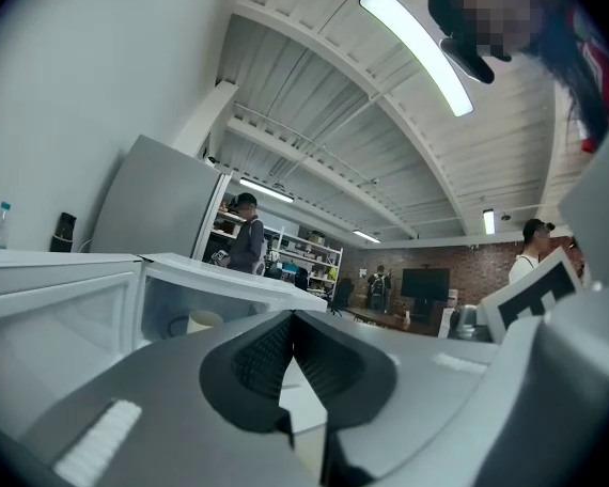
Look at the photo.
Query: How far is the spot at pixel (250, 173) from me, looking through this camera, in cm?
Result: Roughly 307.0 cm.
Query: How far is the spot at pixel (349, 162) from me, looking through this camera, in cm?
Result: Roughly 224.5 cm.
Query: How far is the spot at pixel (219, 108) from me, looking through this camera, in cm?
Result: Roughly 115.5 cm.
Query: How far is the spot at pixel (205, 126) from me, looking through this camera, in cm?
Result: Roughly 109.2 cm.
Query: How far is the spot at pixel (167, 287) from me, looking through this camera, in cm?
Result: Roughly 39.0 cm.
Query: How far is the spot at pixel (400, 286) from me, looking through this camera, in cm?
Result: Roughly 360.2 cm.
